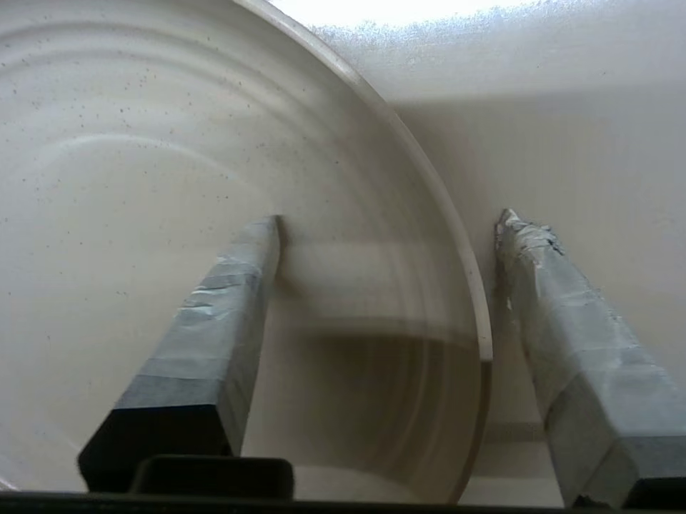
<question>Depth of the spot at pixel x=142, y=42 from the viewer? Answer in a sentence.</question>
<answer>I'd estimate 12 cm.</answer>
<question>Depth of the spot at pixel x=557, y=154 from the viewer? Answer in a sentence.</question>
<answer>I'd estimate 12 cm.</answer>
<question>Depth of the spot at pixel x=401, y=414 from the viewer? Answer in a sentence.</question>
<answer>I'd estimate 14 cm.</answer>
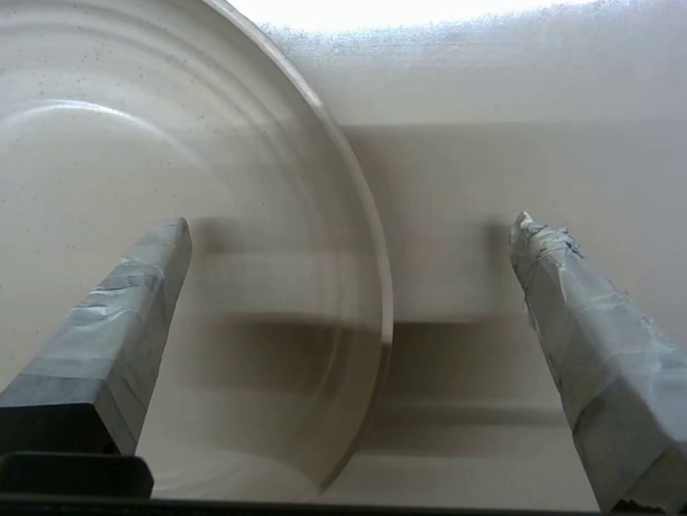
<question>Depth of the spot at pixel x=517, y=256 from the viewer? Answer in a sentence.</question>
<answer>I'd estimate 12 cm.</answer>
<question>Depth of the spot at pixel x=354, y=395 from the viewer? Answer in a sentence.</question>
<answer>I'd estimate 16 cm.</answer>
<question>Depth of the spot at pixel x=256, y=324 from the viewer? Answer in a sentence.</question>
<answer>I'd estimate 16 cm.</answer>
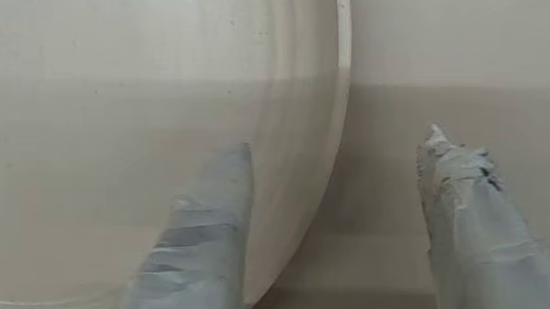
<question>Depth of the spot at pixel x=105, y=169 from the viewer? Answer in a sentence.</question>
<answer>I'd estimate 20 cm.</answer>
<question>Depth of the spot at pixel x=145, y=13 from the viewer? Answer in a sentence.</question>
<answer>I'd estimate 18 cm.</answer>
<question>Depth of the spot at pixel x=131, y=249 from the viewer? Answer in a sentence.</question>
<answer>I'd estimate 20 cm.</answer>
